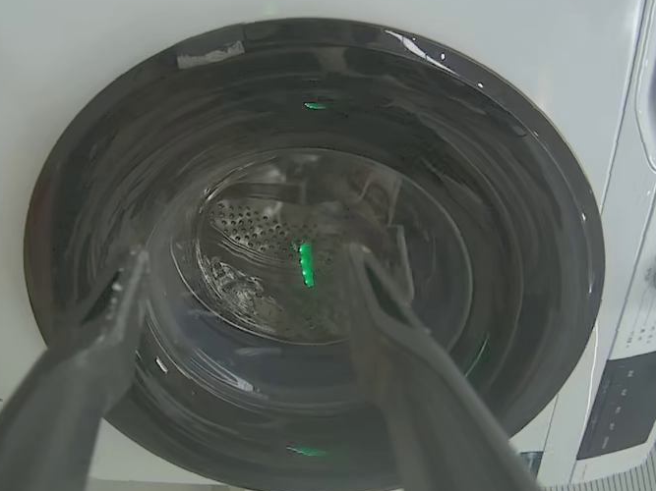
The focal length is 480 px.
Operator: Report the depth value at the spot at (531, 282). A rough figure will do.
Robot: 43 centimeters
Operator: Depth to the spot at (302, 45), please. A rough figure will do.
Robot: 33 centimeters
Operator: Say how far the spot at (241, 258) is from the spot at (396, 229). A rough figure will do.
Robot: 16 centimeters
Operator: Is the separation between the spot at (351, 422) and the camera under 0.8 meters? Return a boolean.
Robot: true
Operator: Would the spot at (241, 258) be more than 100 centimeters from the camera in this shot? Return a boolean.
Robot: false
